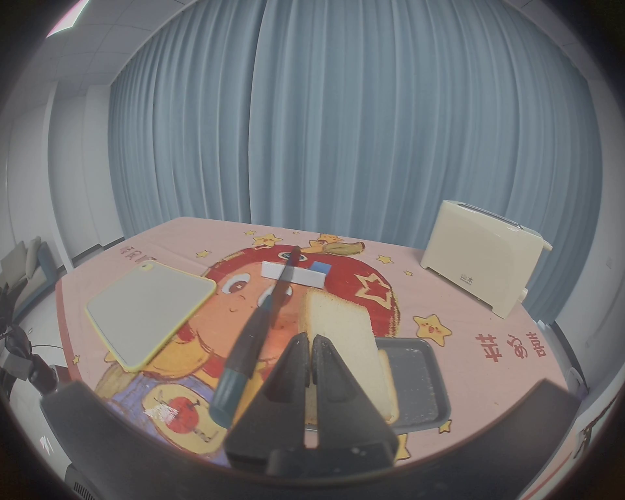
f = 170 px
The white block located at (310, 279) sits 0.279 m from the camera.
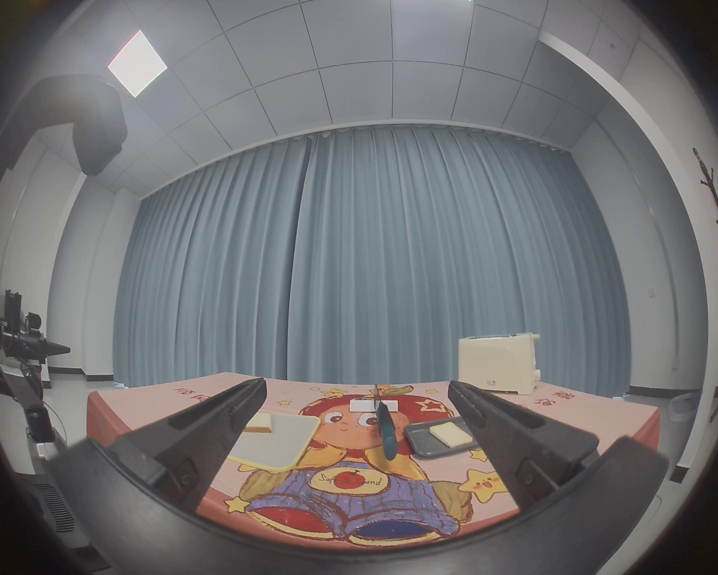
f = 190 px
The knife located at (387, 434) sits 0.226 m from the camera.
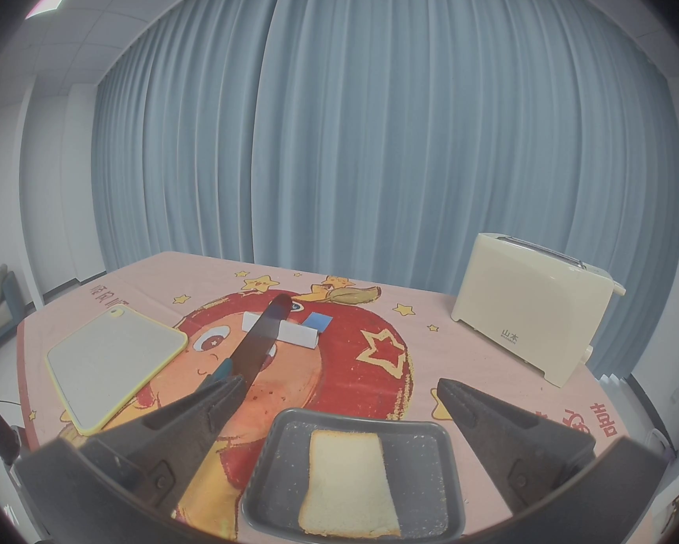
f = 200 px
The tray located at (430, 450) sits 0.128 m from the camera.
